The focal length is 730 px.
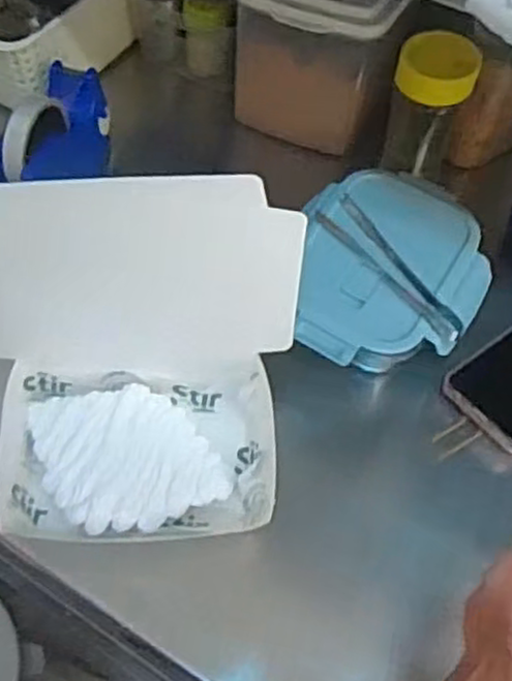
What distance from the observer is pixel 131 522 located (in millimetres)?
511

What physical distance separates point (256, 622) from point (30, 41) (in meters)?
0.552

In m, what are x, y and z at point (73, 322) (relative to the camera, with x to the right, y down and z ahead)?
(-0.136, -0.013, 0.535)

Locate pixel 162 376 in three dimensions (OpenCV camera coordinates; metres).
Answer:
(-0.074, 0.029, 0.575)

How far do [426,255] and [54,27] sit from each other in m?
0.405

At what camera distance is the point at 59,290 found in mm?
512

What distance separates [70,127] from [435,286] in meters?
0.354

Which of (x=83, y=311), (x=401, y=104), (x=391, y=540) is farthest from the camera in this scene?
(x=401, y=104)

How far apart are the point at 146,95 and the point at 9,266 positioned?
399mm

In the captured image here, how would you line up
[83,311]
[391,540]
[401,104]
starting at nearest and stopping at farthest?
1. [83,311]
2. [391,540]
3. [401,104]

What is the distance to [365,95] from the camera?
67.0 cm

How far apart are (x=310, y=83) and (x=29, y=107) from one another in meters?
0.260

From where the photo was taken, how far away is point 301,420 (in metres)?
0.611

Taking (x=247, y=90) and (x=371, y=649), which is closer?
(x=371, y=649)

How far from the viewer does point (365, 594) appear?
582 millimetres

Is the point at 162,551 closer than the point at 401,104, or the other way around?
the point at 162,551

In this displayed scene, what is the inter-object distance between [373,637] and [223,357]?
0.245 meters

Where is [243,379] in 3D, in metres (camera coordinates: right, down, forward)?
(-0.011, 0.030, 0.567)

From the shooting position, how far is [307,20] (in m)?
0.640

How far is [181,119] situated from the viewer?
86.5 cm

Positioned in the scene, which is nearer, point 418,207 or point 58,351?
point 58,351

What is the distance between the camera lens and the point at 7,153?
0.601 metres

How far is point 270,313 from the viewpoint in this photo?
535 mm
